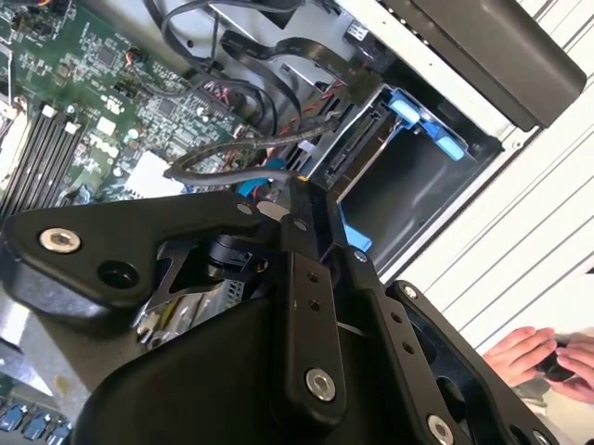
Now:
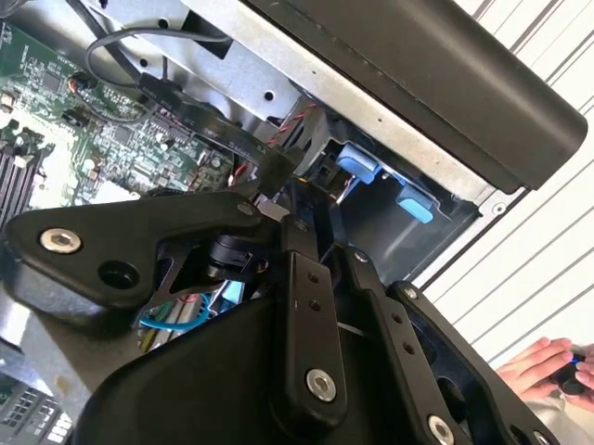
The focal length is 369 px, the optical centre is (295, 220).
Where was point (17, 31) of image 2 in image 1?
[81, 8]
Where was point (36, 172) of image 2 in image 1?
[80, 141]
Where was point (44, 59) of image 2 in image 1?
[102, 35]
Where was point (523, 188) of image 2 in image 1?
[537, 127]
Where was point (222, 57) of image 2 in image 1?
[282, 28]
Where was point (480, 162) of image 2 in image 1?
[504, 103]
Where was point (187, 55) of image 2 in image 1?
[252, 24]
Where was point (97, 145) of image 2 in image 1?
[141, 117]
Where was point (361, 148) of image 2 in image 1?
[408, 94]
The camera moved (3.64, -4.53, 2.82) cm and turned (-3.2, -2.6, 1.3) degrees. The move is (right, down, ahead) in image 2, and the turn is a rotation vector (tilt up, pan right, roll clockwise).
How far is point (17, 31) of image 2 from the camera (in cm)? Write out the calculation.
Same point in image 1: (81, 8)
Lens distortion: small
Corrected for the turn = (81, 8) rotated by (3.2, 2.6, -1.3) degrees = (91, -10)
Disparity in x = 91 - 17 = 74 px
Pixels from centre = 91 - 295 = -204 px
Depth = (focal length × move right - pixels from centre × move ahead) / disparity = (369 × 3.64 - (-204) × 2.82) / 74 = (1343.16 - (-575.28)) / 74 = 1918.44 / 74 = 25.9 cm
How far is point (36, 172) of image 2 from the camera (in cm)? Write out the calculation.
Same point in image 1: (80, 141)
Lens distortion: small
Corrected for the turn = (80, 141) rotated by (3.2, 2.6, -1.3) degrees = (97, 126)
Disparity in x = 97 - 36 = 61 px
Pixels from centre = 97 - 295 = -198 px
Depth = (focal length × move right - pixels from centre × move ahead) / disparity = (369 × 3.64 - (-198) × 2.82) / 61 = (1343.16 - (-558.36)) / 61 = 1901.52 / 61 = 31.2 cm
